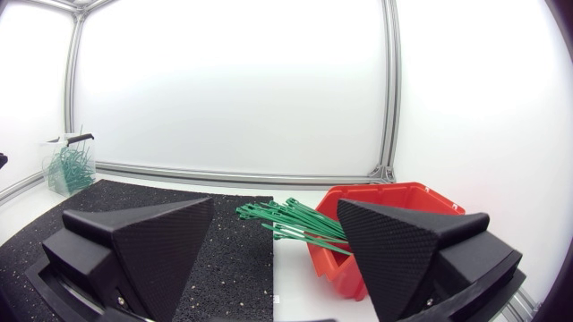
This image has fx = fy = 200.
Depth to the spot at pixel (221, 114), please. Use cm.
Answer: 60.6 centimeters
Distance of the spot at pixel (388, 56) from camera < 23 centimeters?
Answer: no
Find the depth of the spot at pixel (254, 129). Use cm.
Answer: 61.8 centimeters
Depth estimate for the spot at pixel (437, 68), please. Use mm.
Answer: 358 millimeters
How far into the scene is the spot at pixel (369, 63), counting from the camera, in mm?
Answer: 576 millimeters
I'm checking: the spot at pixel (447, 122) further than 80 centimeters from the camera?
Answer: no
